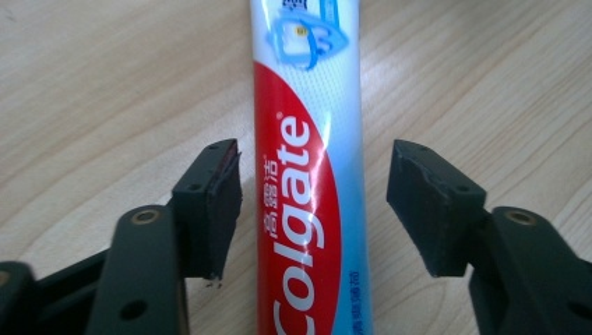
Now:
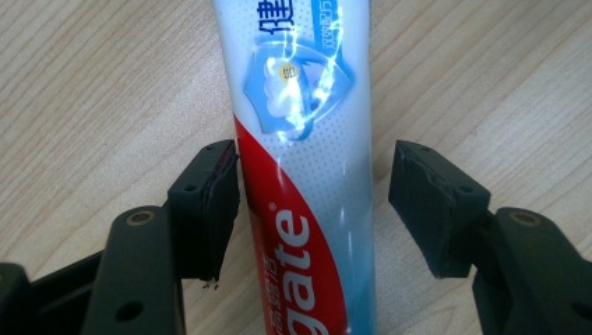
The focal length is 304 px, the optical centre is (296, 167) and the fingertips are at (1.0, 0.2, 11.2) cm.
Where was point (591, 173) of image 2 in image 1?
[547, 158]
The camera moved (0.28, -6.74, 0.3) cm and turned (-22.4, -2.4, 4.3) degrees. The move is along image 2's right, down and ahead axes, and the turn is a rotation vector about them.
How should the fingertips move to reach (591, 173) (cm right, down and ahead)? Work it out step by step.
In image 1: (547, 158)
Lens distortion: small
With the camera's turn undone = (547, 158) rotated by (22.4, 2.4, -4.3) degrees = (593, 5)
Parallax in y = 5 - 173 = -168 px
Pixels from centre = 5 - 167 = -162 px
Depth = (focal length * move down - pixels from centre * move ahead) / parallax = (304 * (-6.74) - (-162) * 0.3) / (-168) = (-2048.96 - (-48.6)) / (-168) = -2000.36 / (-168) = 11.9 cm
Right of the camera ~ 11.7 cm
Down from the camera ~ 0.2 cm
From the fingertips = (right, down, depth) - fingertips = (11.7, 0.2, 11.9) - (1.0, 0.2, 11.2) = (10.7, 0.0, 0.7) cm
Between the fingers? no
